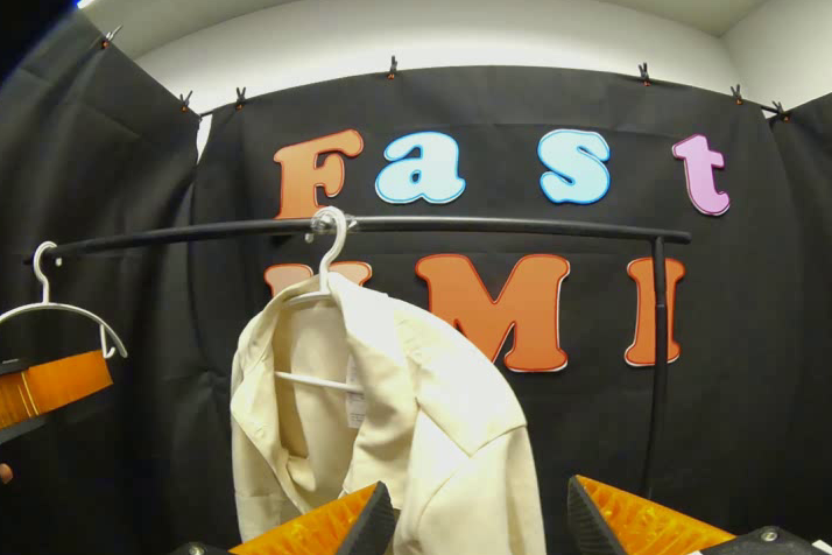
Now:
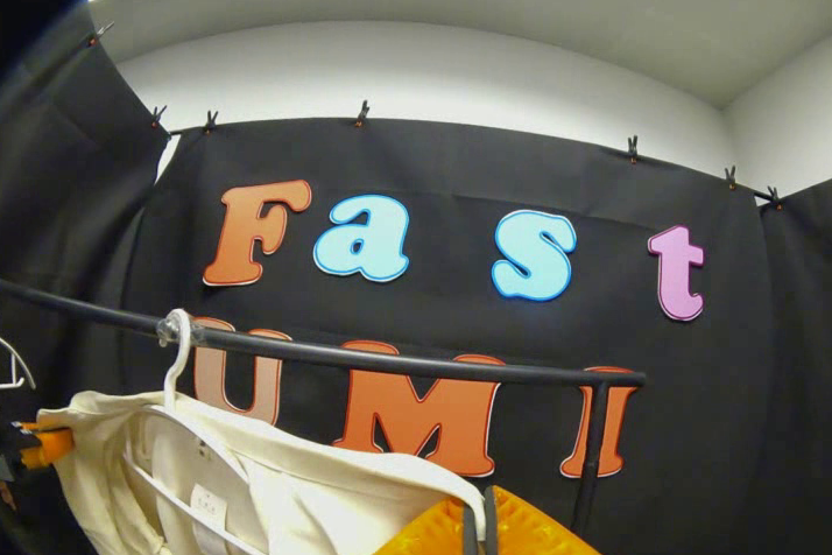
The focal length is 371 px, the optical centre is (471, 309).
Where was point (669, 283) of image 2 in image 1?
[696, 183]
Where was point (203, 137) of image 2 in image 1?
[236, 111]
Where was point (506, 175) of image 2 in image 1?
[537, 103]
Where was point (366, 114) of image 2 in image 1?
[396, 67]
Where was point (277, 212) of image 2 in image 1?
[333, 160]
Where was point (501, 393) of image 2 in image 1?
[564, 289]
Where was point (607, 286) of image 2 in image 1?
[642, 188]
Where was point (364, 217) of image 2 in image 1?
[416, 151]
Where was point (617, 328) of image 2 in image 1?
[656, 224]
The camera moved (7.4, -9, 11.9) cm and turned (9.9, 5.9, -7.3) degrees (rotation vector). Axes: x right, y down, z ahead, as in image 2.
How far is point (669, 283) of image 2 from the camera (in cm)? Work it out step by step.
Same point in image 1: (696, 183)
Lens distortion: too large to triangulate
Depth ≈ 90.0 cm
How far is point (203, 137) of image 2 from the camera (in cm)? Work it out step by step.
Same point in image 1: (236, 111)
Lens distortion: too large to triangulate
Depth ≈ 92.9 cm
